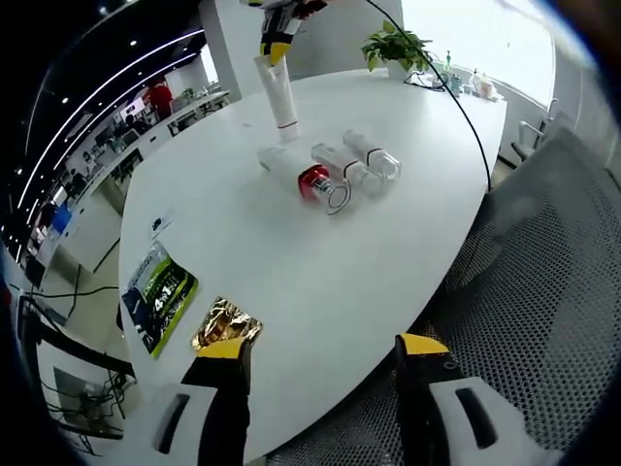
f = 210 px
The white table at (291, 271) appears at a camera distance of 195mm.
Point (334, 291) lies at a distance from the white table at (291, 271) of about 47mm.
Straight-line distance, point (334, 118) to the white tube at (277, 92): 170mm.
From the camera's viewpoint, the closer of the green packet at (160, 292) and the white tube at (277, 92) is the green packet.
In camera coordinates, point (334, 291) has a depth of 177mm.
The gold foil packet at (225, 323) sits 170mm from the camera.
Of the two, point (334, 118) and point (481, 240), the farther is point (334, 118).
